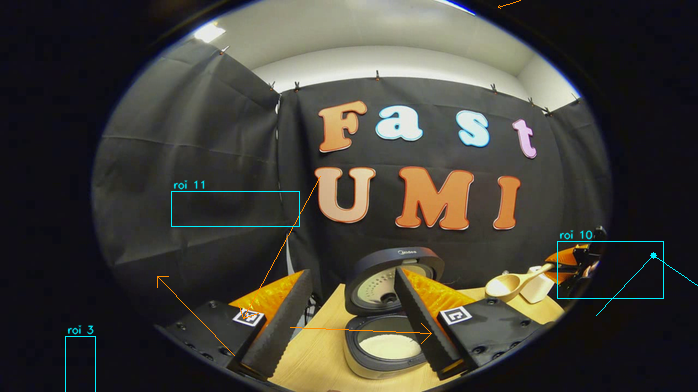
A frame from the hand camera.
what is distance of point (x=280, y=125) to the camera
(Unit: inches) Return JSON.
{"estimate_in": 38}

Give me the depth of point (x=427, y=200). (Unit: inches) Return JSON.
{"estimate_in": 29}

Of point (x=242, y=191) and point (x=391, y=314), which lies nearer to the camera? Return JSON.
{"estimate": "point (x=391, y=314)"}

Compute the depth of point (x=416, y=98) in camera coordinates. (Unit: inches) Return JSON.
{"estimate_in": 29}

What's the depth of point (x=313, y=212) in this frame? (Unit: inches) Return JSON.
{"estimate_in": 39}

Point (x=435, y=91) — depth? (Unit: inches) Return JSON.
{"estimate_in": 27}

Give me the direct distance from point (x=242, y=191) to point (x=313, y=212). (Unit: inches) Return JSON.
{"estimate_in": 17}

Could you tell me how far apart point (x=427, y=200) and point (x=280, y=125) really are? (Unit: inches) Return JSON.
{"estimate_in": 39}

